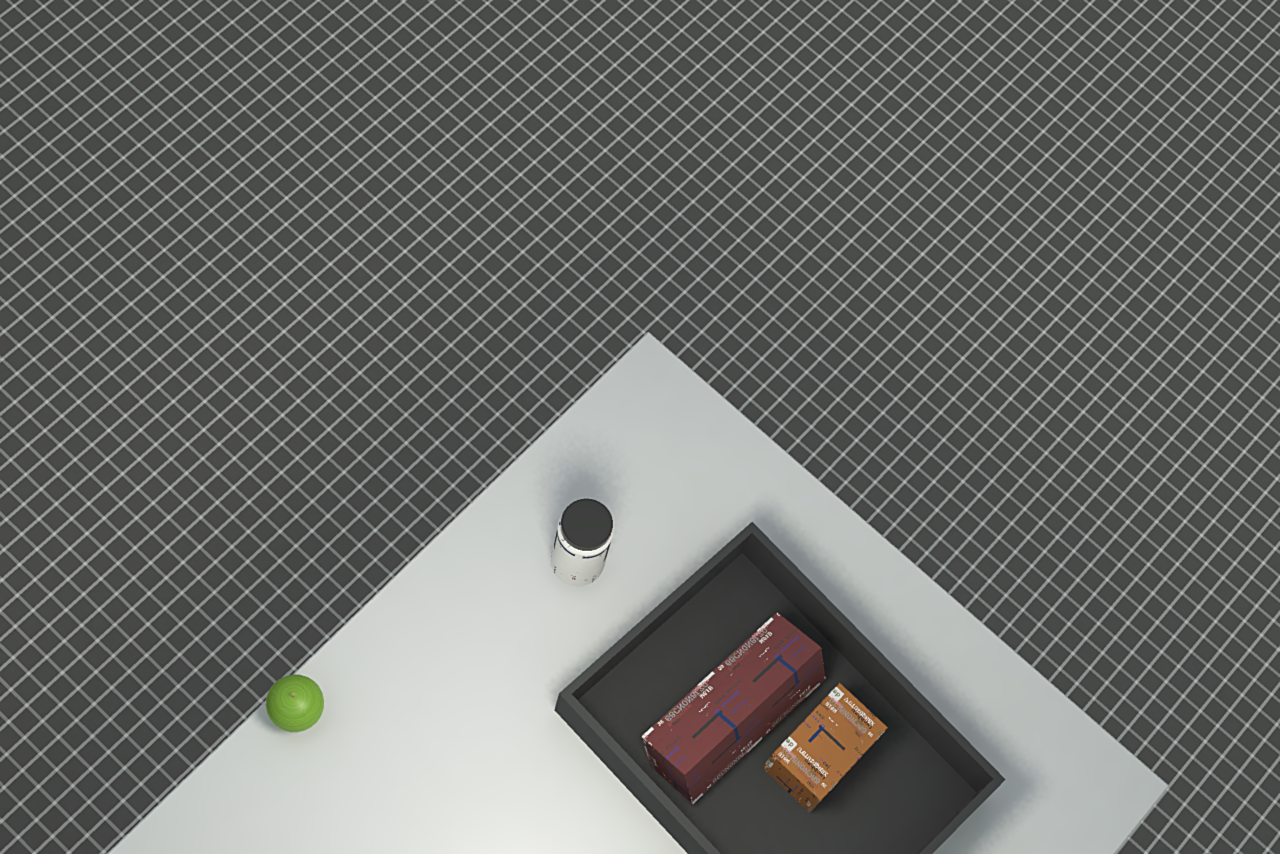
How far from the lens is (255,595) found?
303.7 cm

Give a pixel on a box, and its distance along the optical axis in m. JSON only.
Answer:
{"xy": [824, 747], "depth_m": 2.199}

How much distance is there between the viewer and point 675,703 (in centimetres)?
226.9

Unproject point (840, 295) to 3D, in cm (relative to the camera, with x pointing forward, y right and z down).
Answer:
(333.7, 33.4, -21.9)

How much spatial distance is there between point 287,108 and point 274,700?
1460mm

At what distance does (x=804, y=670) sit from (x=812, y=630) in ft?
0.348

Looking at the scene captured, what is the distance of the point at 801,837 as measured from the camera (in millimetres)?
2227

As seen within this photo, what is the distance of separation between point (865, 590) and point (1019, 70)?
1.508 meters

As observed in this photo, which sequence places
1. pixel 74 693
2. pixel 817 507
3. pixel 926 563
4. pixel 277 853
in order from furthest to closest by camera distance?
pixel 926 563 > pixel 74 693 > pixel 817 507 > pixel 277 853

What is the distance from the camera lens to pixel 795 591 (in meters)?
2.295

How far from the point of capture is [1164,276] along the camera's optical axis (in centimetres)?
341.9

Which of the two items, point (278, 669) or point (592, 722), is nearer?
point (592, 722)

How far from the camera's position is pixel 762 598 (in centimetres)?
232.7

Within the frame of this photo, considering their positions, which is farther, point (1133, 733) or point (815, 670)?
point (1133, 733)

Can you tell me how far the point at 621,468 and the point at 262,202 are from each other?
1.169m

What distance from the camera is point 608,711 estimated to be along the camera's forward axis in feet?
7.404

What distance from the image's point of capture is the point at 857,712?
7.278ft

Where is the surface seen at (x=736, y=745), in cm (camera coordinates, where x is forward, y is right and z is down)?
(220.1, 10.6, 34.9)
